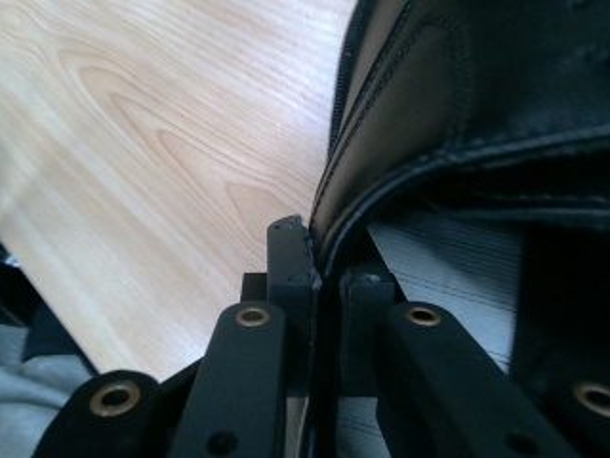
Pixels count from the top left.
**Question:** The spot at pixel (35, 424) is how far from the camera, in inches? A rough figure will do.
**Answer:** 9 in

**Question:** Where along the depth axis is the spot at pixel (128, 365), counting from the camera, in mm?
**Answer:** 218 mm

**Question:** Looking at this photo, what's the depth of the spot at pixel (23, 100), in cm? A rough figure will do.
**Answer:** 28 cm

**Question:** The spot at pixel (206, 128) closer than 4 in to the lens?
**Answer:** no

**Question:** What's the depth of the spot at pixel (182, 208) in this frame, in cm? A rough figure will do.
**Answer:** 22 cm

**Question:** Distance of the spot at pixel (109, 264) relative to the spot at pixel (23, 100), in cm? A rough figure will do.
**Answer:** 15 cm

